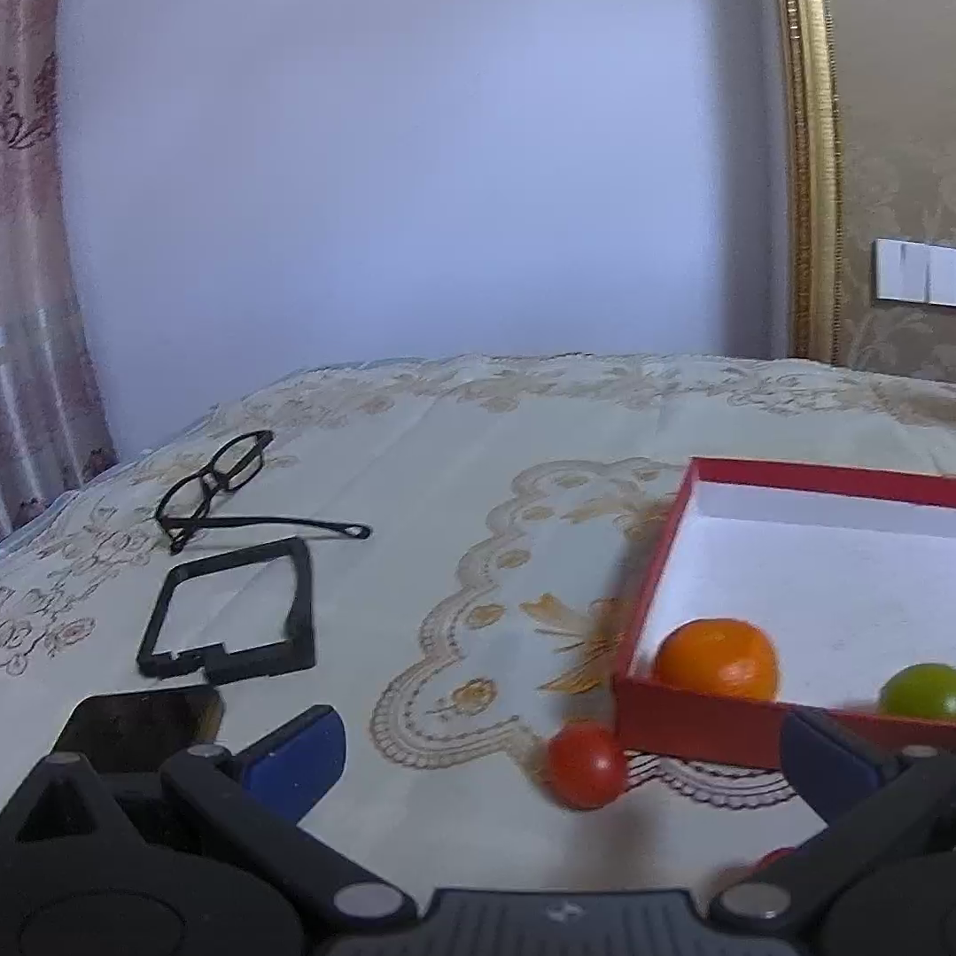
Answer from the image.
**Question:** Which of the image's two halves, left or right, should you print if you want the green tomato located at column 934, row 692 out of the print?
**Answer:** Left

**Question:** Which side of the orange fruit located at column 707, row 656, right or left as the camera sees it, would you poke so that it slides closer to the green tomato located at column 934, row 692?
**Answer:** Left

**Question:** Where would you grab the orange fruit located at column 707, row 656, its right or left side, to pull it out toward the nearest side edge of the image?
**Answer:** Right

